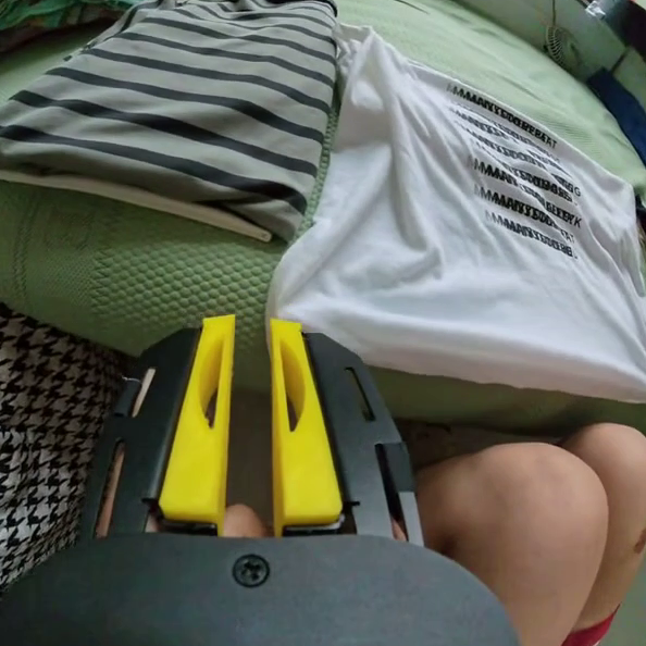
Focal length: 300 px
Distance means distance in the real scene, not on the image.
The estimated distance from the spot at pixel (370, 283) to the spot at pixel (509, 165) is 11.7 inches.
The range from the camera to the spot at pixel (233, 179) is 8.6 inches.
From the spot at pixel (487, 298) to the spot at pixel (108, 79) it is 16.7 inches.
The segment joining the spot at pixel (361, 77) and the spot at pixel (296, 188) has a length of 7.3 inches.
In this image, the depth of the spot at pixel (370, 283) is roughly 10.5 inches.
